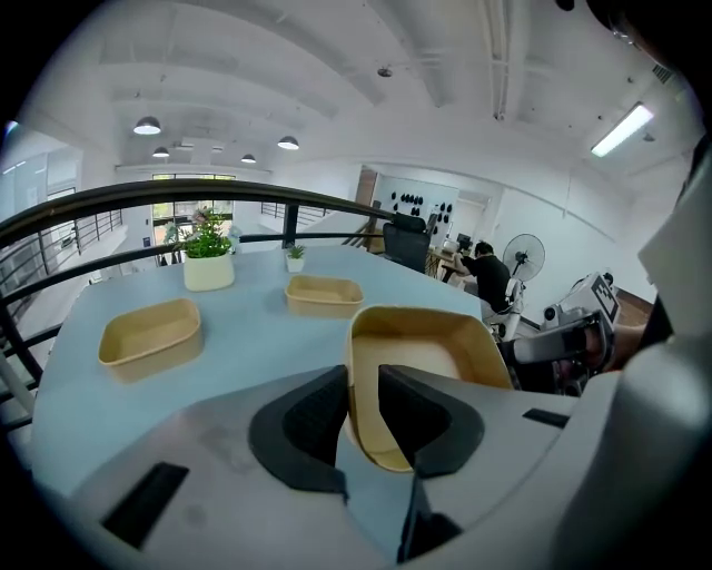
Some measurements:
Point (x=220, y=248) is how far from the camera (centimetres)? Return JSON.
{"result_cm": 31.9}

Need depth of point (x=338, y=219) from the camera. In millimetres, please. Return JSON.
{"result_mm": 3057}

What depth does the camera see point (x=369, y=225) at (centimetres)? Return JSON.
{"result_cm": 383.6}

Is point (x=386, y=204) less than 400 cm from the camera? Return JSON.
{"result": false}

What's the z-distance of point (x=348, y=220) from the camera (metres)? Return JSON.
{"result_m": 3.301}

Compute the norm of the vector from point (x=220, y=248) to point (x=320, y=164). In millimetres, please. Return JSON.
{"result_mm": 5083}

